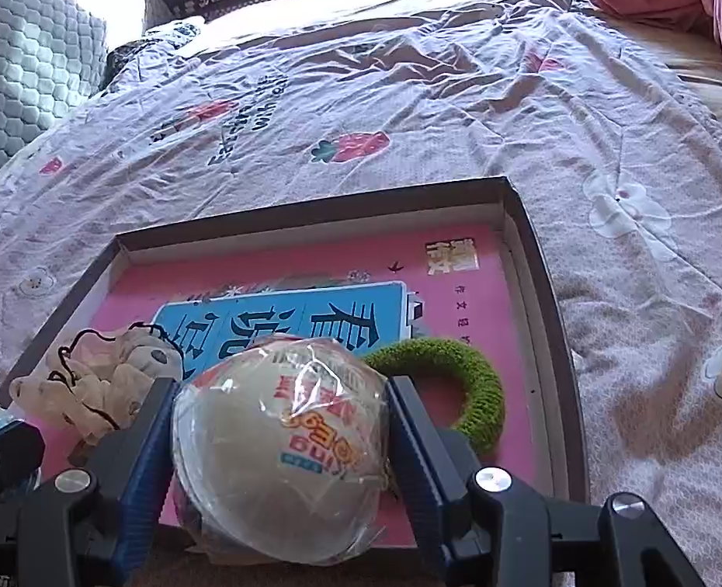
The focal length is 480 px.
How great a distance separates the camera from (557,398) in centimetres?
18.3

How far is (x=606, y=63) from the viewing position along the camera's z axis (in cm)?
47.1

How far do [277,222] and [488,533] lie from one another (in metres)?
0.282

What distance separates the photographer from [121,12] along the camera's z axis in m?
1.203

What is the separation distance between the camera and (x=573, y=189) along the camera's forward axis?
12.52 inches

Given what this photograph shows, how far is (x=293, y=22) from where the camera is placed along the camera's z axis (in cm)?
97.3

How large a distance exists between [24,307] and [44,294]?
0.022 m

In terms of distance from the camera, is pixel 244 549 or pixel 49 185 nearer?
pixel 244 549

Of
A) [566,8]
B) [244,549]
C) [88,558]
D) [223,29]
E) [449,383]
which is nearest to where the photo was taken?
[88,558]

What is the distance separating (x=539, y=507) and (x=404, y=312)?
0.187 metres

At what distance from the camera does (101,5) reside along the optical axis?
111.3cm

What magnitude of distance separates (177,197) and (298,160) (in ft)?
0.410

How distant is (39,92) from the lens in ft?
2.850

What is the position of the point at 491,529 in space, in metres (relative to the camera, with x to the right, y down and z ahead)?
(0.024, 0.040, 0.073)

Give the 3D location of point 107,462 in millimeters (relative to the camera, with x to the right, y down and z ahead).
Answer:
(-47, 33, 78)

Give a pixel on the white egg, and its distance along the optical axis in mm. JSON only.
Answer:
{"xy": [277, 452], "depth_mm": 88}

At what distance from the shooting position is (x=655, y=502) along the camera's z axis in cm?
15.5

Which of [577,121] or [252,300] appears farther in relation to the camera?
[577,121]
